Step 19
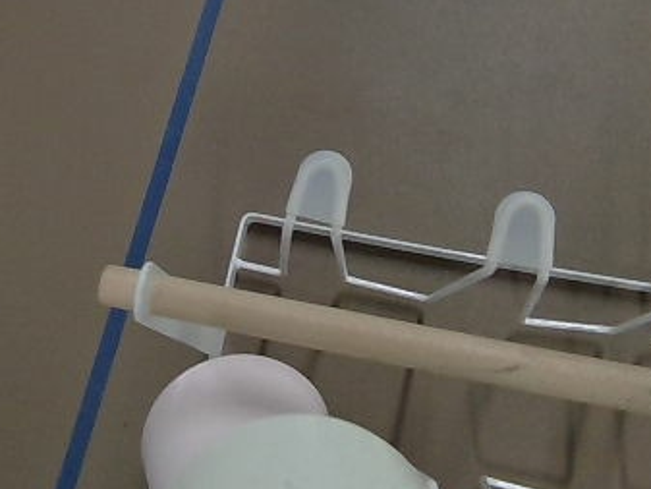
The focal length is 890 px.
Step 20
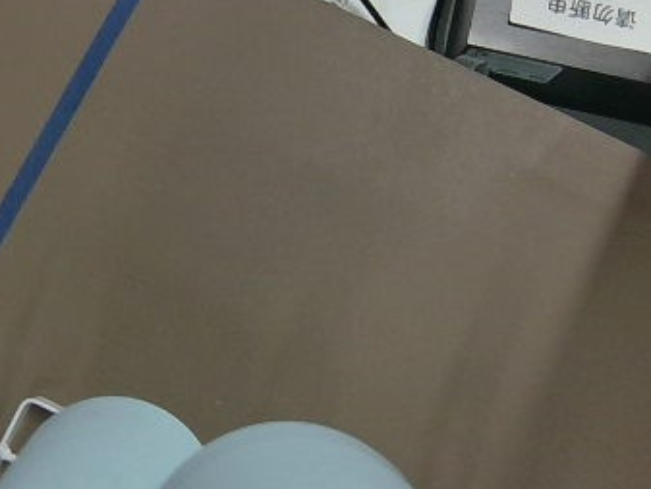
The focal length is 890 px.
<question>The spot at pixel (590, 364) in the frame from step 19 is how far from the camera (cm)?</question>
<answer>Estimated at 27.5 centimeters.</answer>
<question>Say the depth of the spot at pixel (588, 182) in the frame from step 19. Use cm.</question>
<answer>Looks like 46.3 centimeters.</answer>
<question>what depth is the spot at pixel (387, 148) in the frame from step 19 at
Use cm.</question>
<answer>Close to 47.2 centimeters.</answer>
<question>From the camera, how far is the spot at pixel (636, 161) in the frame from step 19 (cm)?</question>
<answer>That's 46.4 centimeters.</answer>
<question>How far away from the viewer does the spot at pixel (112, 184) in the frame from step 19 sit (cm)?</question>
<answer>The camera is 47.4 centimeters from the spot at pixel (112, 184) in the frame from step 19.</answer>
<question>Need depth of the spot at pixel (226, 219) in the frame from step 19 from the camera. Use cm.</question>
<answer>Approximately 46.8 centimeters.</answer>
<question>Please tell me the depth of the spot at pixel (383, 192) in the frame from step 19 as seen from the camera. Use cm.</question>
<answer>It's about 46.7 centimeters away.</answer>
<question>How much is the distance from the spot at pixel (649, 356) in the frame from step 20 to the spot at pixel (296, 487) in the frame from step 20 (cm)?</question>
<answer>About 29.3 centimeters apart.</answer>
